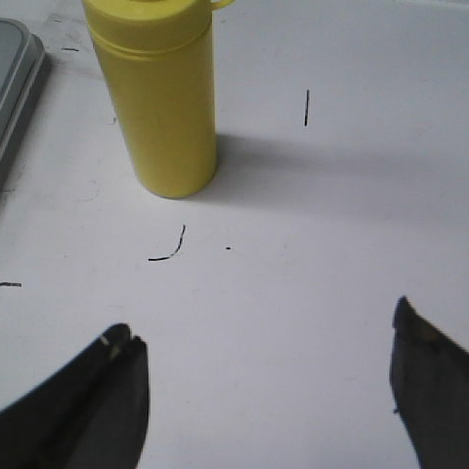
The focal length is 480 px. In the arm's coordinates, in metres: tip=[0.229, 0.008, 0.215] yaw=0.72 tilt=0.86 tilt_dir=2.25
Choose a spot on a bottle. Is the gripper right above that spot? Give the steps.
Bottle: pixel (152, 44)
Spot straight below the gripper: (255, 435)
Offset right in the image ≈ -0.049 m
Offset up in the image ≈ 0.156 m
Image right, in the arm's axes = (cos(yaw), sin(yaw)) = (cos(0.72), sin(0.72)) = (0.752, 0.659)
Image up, in the arm's axes = (-sin(yaw), cos(yaw)) = (-0.659, 0.752)
Move = offset right × image right + offset up × image up = -0.049 × (0.752, 0.659) + 0.156 × (-0.659, 0.752) = (-0.140, 0.085) m
New position = tip + move = (0.229, 0.008) + (-0.140, 0.085) = (0.089, 0.093) m
Distance to move = √((-0.140)² + 0.085²) = 0.164 m
Lined up (within 0.02 m)? 0.164 ≥ 0.02, so no
